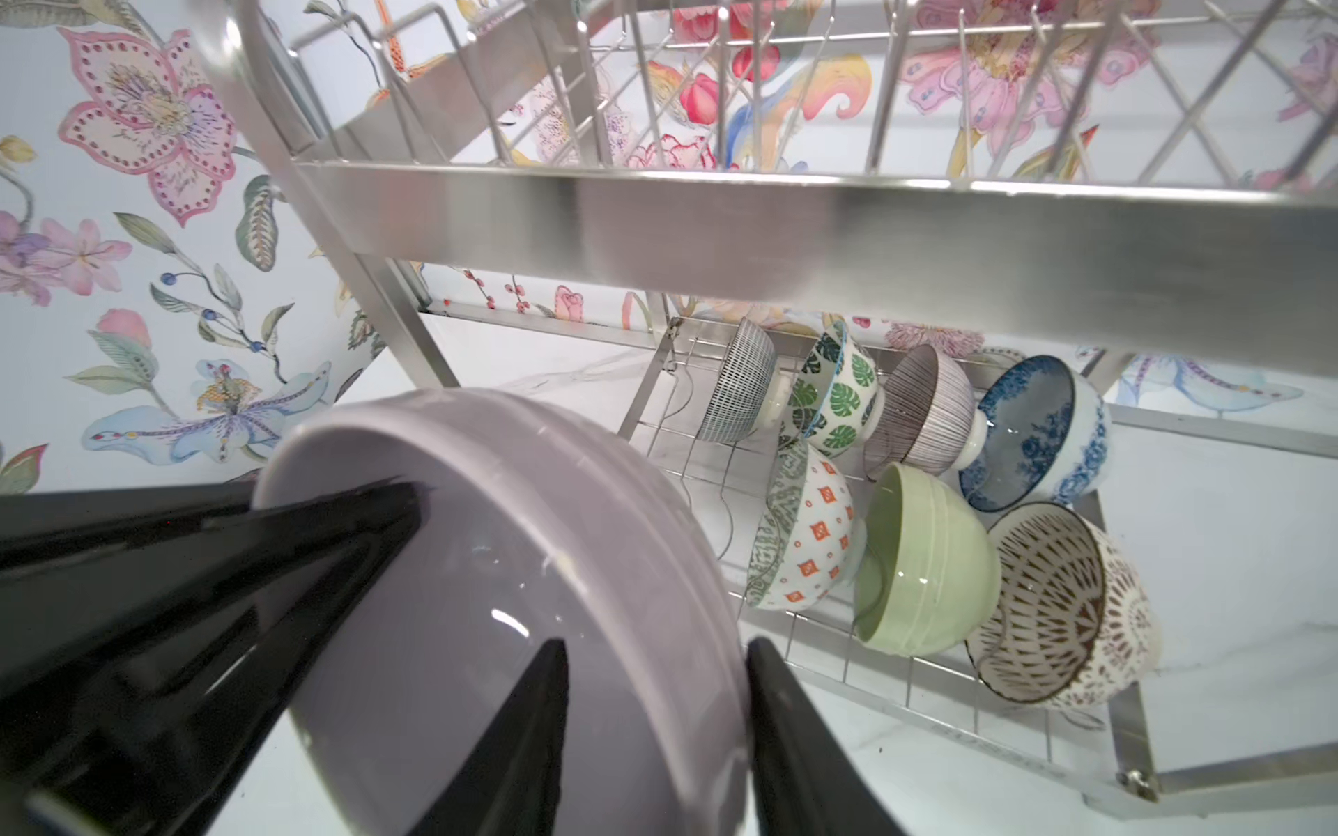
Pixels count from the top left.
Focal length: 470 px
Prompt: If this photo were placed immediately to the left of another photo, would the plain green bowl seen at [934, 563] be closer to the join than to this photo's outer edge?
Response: yes

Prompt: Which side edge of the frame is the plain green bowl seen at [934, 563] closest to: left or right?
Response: right

